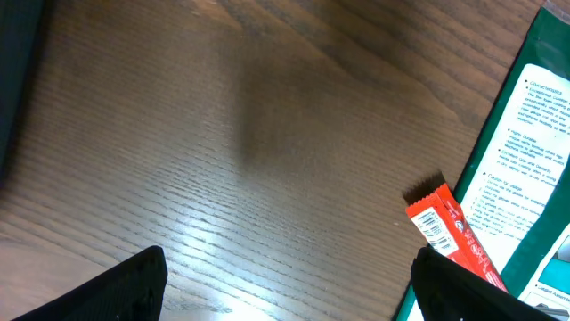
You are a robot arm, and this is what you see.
In the photo, the red stick packet is found to the right of the gripper.
Ignoring sideways offset, the red stick packet is ahead of the fingertips along the tool axis by 8.5cm.
